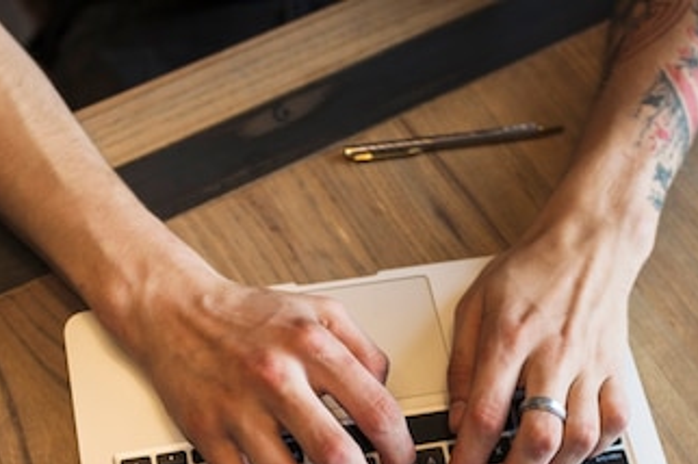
viewer distance to the gold pen at 445,142:
101.5 cm
true length of the gold pen at 445,142:
11.9 cm
